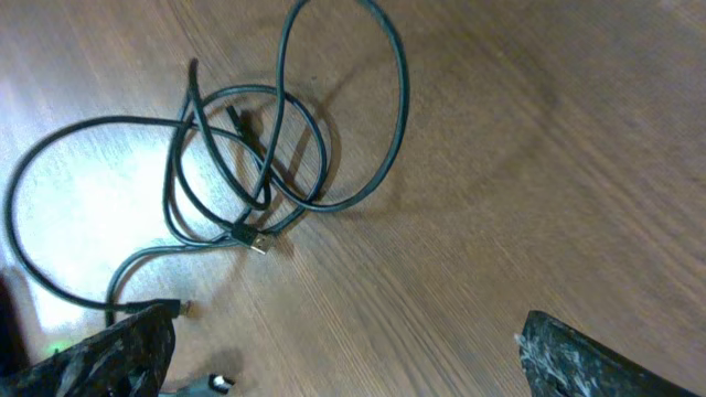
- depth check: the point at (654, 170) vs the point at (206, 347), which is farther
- the point at (206, 347)
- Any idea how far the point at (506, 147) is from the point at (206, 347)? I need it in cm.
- about 27.1 cm
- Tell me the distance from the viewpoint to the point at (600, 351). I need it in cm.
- about 7.0 cm
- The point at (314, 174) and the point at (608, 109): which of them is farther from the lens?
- the point at (314, 174)
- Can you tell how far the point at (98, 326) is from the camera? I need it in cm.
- about 32.2 cm
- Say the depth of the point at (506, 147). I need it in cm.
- about 23.8 cm
